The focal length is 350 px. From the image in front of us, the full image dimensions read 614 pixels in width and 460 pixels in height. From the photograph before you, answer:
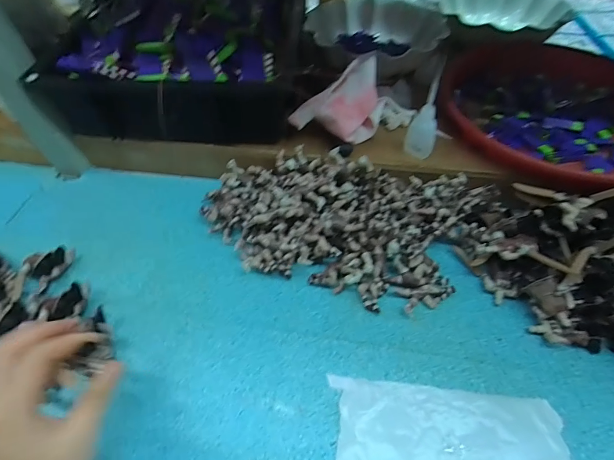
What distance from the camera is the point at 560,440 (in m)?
0.31

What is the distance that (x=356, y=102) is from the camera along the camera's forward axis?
1.399 ft

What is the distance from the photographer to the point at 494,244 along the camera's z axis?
0.38 m

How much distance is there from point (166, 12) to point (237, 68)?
123mm

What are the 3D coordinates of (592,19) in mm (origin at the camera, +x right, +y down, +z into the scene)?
(611, -452, 757)

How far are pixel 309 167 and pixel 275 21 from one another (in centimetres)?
20.3

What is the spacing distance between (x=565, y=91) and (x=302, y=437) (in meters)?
0.54

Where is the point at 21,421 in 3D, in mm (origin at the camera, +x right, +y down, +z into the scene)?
(-186, 125, 230)

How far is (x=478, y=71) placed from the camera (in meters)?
0.53

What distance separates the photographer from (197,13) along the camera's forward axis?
0.43m

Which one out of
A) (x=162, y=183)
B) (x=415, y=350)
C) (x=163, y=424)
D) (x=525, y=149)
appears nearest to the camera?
(x=163, y=424)

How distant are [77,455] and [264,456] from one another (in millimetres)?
142

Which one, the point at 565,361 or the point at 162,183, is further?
the point at 162,183

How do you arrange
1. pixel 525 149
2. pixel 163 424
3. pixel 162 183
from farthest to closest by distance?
1. pixel 162 183
2. pixel 525 149
3. pixel 163 424

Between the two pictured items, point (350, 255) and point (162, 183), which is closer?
point (350, 255)

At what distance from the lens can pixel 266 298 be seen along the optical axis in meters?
0.40

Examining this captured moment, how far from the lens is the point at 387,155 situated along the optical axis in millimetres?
447

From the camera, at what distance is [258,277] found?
413 mm

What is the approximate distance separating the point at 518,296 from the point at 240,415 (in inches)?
12.20

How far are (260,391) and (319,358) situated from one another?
66mm

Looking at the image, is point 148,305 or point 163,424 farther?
point 148,305

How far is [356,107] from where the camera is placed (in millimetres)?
429

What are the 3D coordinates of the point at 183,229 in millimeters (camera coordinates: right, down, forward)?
(-161, -1, 459)
